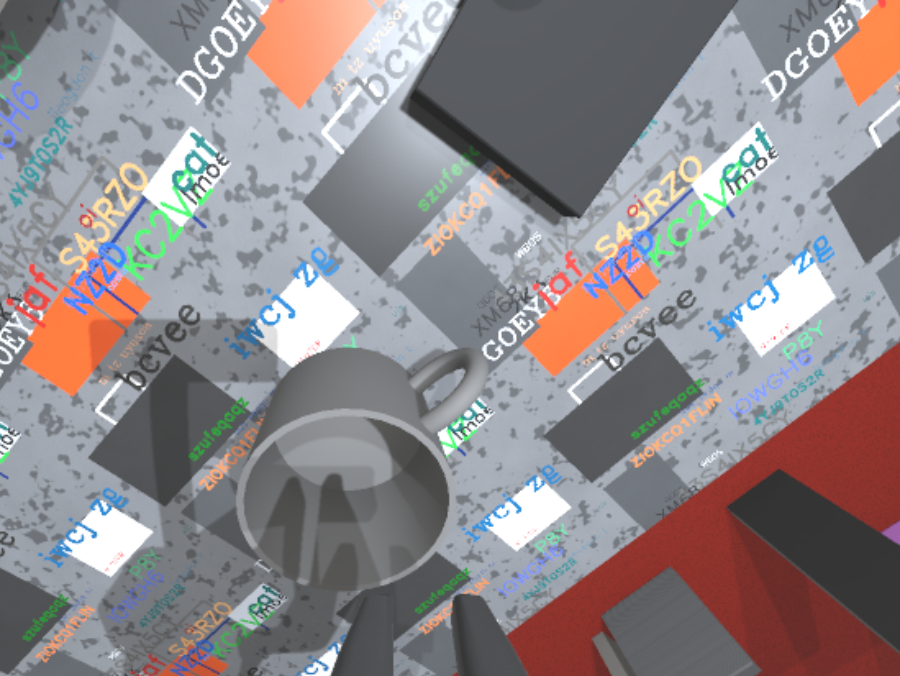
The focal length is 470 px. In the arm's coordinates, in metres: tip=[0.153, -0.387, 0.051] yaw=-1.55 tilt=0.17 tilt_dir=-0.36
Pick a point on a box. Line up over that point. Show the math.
Box: pixel (563, 84)
Spot straight below the gripper: (385, 390)
Offset right in the image ≈ 0.072 m
Offset up in the image ≈ 0.141 m
Image right, in the arm's axes = (cos(yaw), sin(yaw)) = (cos(-1.55), sin(-1.55)) = (0.021, -1.000)
Image up, in the arm's axes = (-sin(yaw), cos(yaw)) = (1.000, 0.021)
Move = offset right * image right + offset up * image up = 0.072 * (0.021, -1.000) + 0.141 * (1.000, 0.021) = (0.143, -0.069) m
New position = tip + move = (0.153, -0.387) + (0.143, -0.069) = (0.296, -0.456) m
Distance to move = sqrt(0.143^2 + (-0.069)^2) = 0.159 m
Lined up before the move (within 0.02 m)? 0.159 >= 0.02, so no
